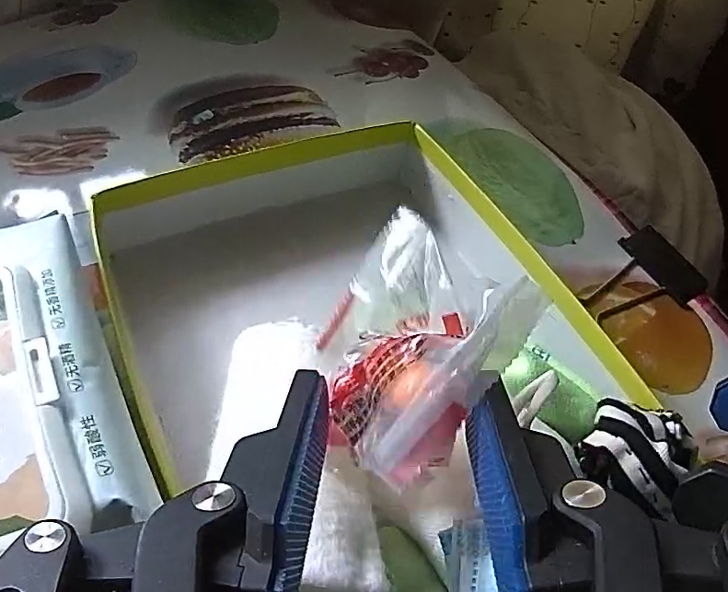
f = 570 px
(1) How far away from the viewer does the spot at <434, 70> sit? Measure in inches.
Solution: 13.9 inches.
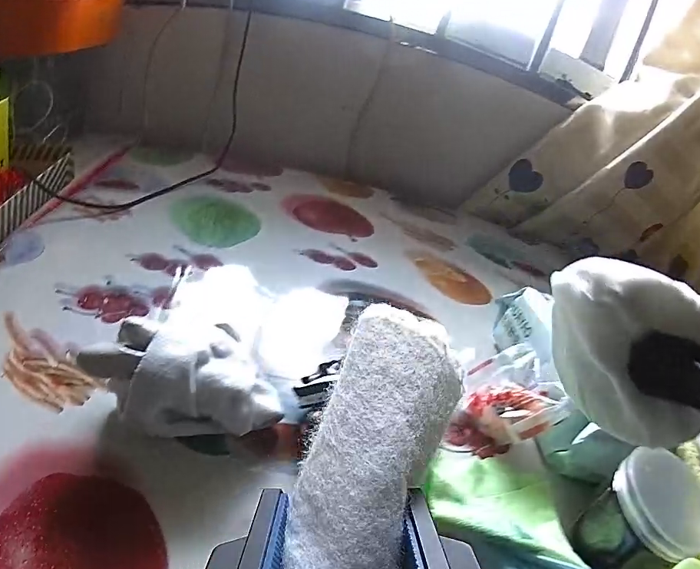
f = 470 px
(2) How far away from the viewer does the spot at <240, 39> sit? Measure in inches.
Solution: 21.9 inches.
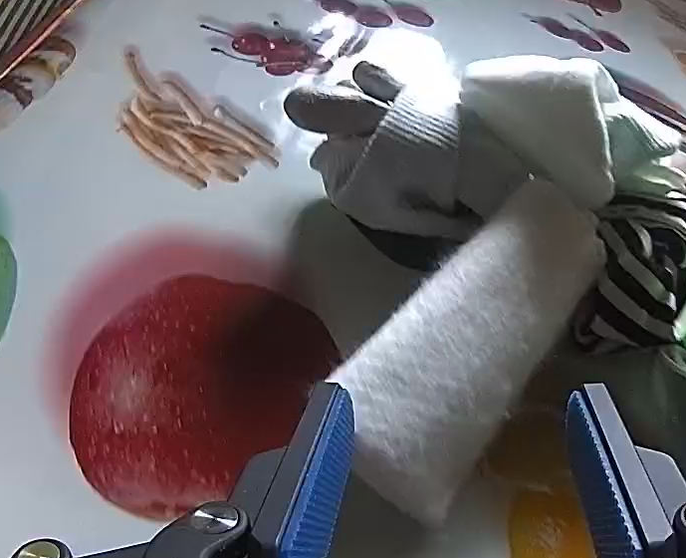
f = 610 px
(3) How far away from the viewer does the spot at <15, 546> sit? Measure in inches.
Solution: 5.4 inches.
